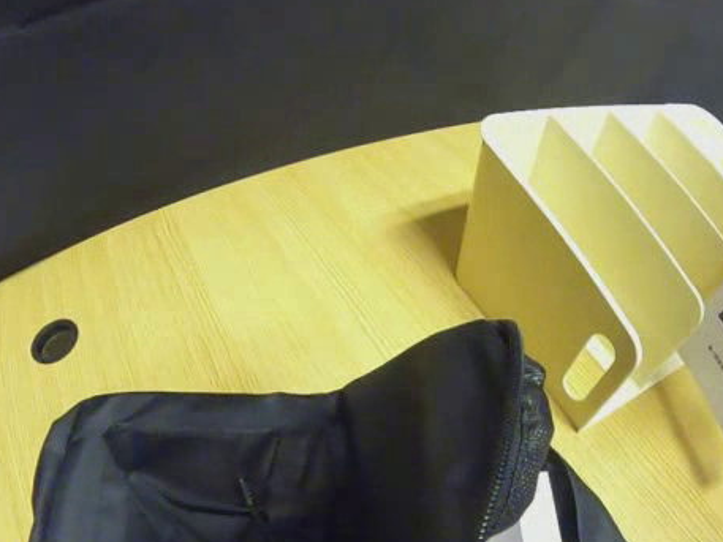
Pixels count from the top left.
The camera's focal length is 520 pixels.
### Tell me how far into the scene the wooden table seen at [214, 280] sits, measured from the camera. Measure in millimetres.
524mm

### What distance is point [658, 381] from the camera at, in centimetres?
43.7cm

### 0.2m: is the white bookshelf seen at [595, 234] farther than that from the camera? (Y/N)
Y

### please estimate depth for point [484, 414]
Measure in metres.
0.134m

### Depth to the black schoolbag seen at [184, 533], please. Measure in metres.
0.289m

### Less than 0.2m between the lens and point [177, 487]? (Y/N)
N

